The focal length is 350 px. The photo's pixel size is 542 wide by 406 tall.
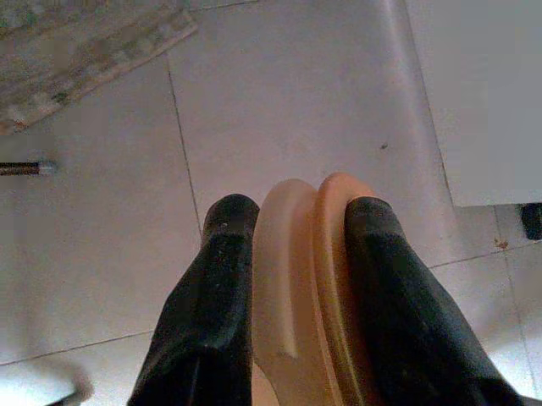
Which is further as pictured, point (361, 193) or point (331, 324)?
point (361, 193)

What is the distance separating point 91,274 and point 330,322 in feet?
2.204

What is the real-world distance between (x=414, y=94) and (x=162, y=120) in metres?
0.490

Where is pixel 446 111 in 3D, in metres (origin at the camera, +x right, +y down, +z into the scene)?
(0.339, -0.178, 0.671)

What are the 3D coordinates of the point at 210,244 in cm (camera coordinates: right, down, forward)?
(-1.3, 0.9, 7.2)

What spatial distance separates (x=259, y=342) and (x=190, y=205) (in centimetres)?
60.2

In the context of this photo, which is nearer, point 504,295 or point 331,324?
point 331,324

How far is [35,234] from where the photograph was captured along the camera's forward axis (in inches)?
24.85

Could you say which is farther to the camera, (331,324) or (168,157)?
(168,157)

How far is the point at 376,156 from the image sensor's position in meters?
0.660

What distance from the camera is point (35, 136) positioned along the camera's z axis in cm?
64.3

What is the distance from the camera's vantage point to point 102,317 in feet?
2.055

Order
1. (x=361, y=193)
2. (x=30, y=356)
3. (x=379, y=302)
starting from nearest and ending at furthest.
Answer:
(x=379, y=302) < (x=361, y=193) < (x=30, y=356)

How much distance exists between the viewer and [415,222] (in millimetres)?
661

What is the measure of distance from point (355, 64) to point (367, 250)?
2.213 feet

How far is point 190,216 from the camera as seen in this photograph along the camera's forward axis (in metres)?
0.651

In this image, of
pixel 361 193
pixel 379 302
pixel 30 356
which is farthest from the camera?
pixel 30 356

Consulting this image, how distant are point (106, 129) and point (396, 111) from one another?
21.92 inches

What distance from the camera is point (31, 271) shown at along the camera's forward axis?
62.5cm

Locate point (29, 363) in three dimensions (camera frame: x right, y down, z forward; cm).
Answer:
(-43.5, 28.8, 61.4)

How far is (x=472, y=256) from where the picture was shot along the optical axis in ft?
2.184

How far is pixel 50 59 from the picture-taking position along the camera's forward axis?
623 mm

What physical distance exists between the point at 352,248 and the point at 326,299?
0.013m
